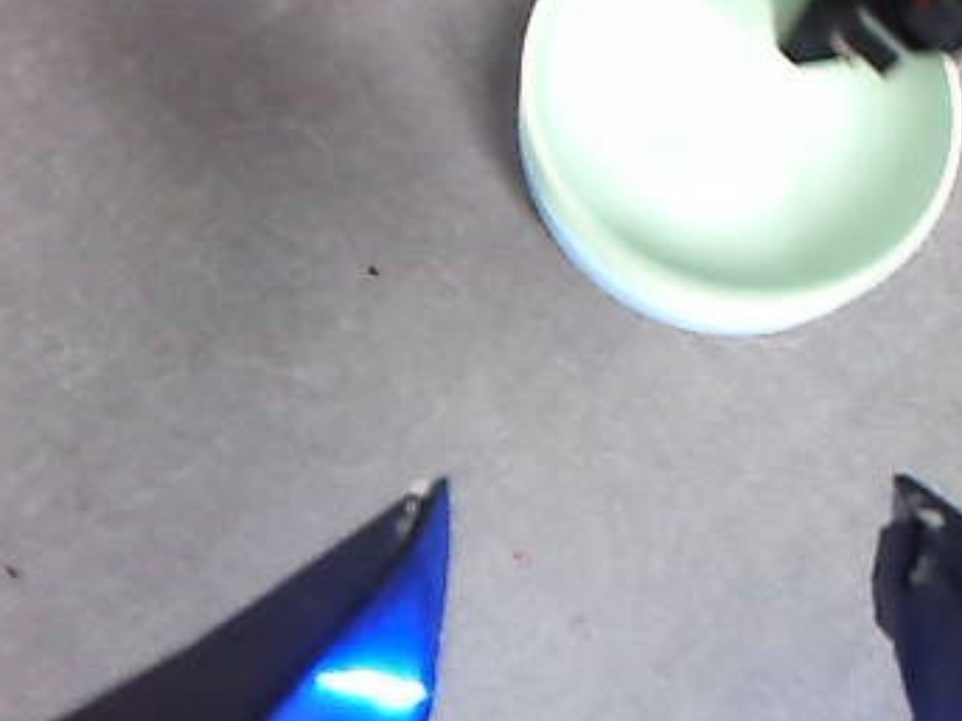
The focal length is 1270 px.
Q: For this image, determine the depth of the green bowl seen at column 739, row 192.
A: 0.443 m
Q: If you want to line up with the green bowl, is it a left or a right move?
A: Right
